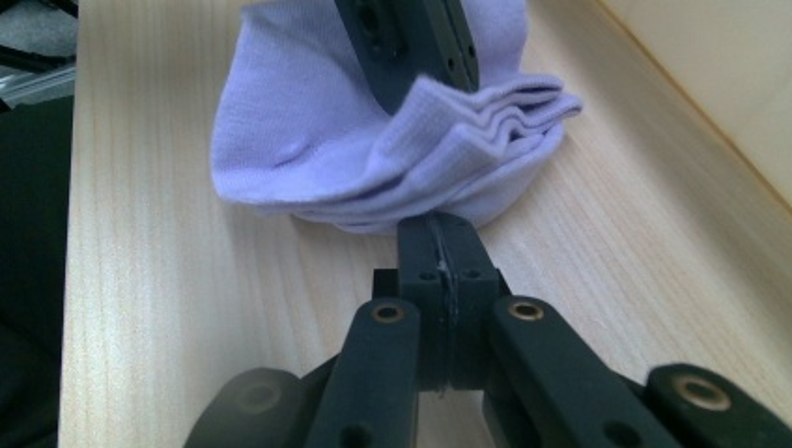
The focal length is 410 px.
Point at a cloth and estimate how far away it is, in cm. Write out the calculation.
Position in the image: (320, 159)
Opposite edges: (217, 116), (568, 116)
Size in the image = 568 − 217 = 351 px
True size ≈ 9.1 cm
Depth = focal length × true size / size in the image = 410 × 9.1 / 351 = 10.6 cm
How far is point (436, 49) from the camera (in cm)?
8.3
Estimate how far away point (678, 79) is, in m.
0.132
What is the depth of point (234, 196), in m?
0.097
